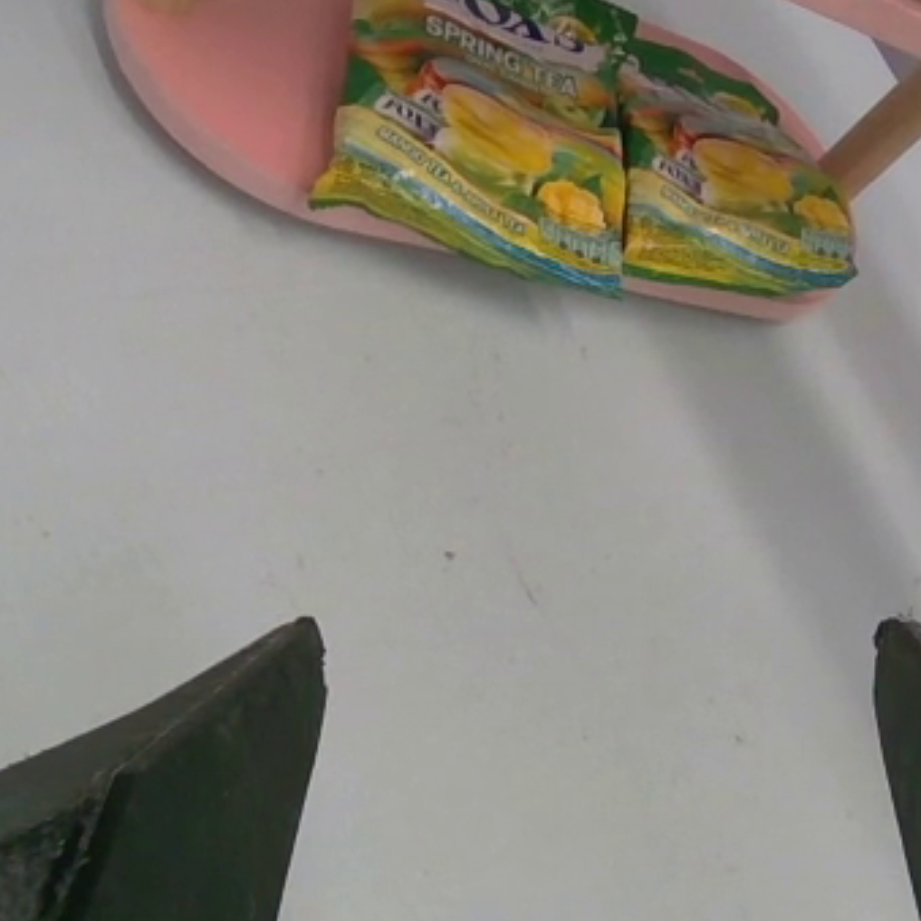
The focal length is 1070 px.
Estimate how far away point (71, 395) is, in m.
0.351
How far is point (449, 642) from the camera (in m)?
0.389
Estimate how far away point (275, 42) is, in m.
0.426
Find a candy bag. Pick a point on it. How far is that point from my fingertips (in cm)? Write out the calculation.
Where the fingertips would meet: at (593, 643), depth ≈ 14.9 cm
Candy bag: at (479, 126), depth ≈ 42.7 cm
Forward = object depth − fingertip depth = 42.7 − 14.9 = 27.8 cm
Right of the fingertips ≈ -5.0 cm
Down from the fingertips ≈ -17.5 cm
Straight-line distance = √(forward² + right² + down²) = √(27.8² + (-5.0)² + (-17.5)²) = 33.2 cm
